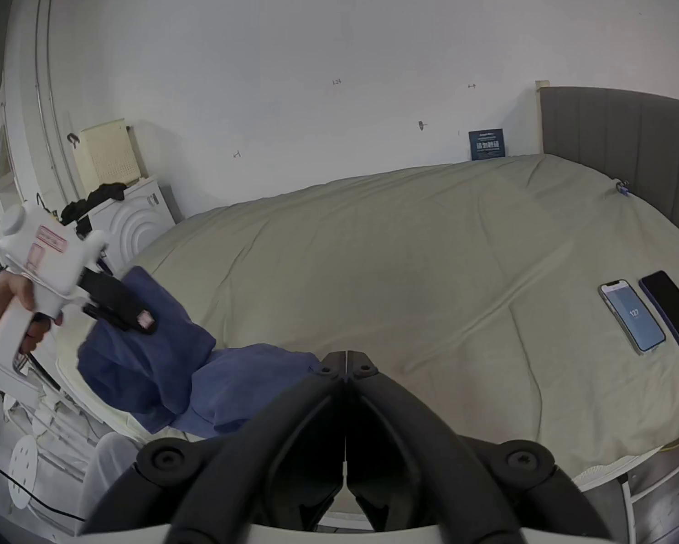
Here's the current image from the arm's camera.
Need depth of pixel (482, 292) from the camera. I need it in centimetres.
about 37.3cm
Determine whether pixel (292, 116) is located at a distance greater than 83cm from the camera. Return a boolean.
true
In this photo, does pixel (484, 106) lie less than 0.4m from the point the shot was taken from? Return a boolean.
false
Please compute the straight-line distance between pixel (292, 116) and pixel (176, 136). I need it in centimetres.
about 82.2cm
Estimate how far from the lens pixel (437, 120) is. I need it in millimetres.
about 994mm
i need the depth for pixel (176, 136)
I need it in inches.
about 49.8in
